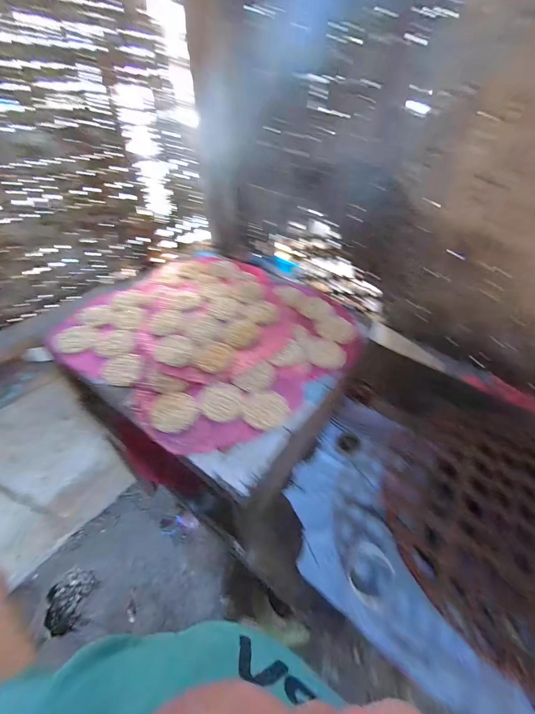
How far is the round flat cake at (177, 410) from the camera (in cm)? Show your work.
Edges: (148, 413), (199, 413)
Real size ~ 9.1 cm
Apparent size = 199 - 148 = 51 px
Focal length ~ 300 px
Distance = focal length * real size / apparent size = 300 * 9.1 / 51 = 53.5 cm
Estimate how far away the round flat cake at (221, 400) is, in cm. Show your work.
Edges: (198, 400), (243, 400)
Real size ~ 8.1 cm
Apparent size = 243 - 198 = 45 px
Distance = focal length * real size / apparent size = 300 * 8.1 / 45 = 54.0 cm
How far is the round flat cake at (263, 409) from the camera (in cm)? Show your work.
Edges: (241, 411), (290, 411)
Real size ~ 8.9 cm
Apparent size = 290 - 241 = 49 px
Distance = focal length * real size / apparent size = 300 * 8.9 / 49 = 54.5 cm
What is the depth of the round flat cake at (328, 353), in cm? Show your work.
Edges: (306, 353), (346, 353)
Real size ~ 8.6 cm
Apparent size = 346 - 306 = 40 px
Distance = focal length * real size / apparent size = 300 * 8.6 / 40 = 64.5 cm
